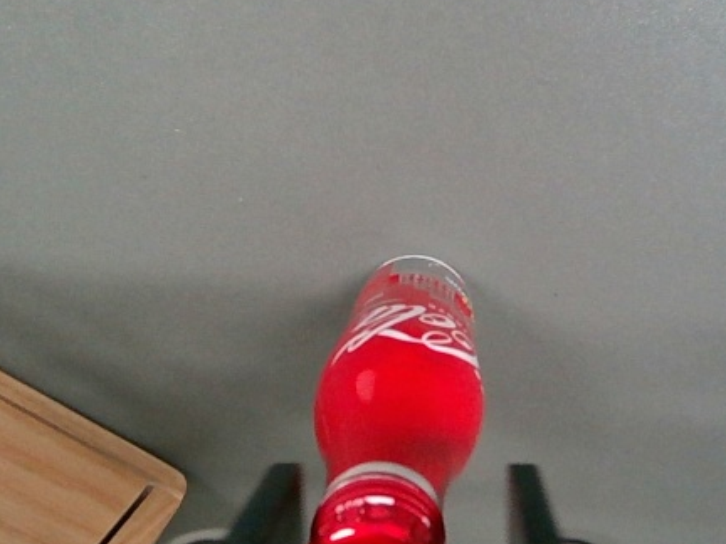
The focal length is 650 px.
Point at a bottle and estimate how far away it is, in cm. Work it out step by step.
Location: (400, 398)
Edge pixels: (317, 427), (464, 464)
Span in the image = sqrt((464 - 317)**2 + (464 - 427)**2) = 152 px
Actual span ~ 4.1 cm
Depth = focal length * actual span / span in the image = 650 * 4.1 / 152 = 17.5 cm
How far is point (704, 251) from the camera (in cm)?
29.9
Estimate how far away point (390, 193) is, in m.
0.29
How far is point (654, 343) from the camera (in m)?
0.31
